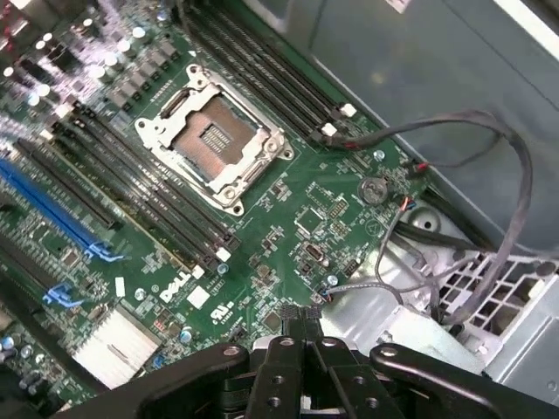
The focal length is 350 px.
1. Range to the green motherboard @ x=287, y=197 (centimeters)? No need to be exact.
26 cm.
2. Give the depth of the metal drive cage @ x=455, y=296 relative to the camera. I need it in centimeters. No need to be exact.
25 cm.
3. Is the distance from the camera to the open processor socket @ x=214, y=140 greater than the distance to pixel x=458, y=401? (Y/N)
Y.
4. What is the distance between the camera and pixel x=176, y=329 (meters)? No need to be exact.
0.25 m.
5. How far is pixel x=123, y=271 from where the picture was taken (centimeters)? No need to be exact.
25 cm.
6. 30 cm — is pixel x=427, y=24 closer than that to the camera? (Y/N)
Y.
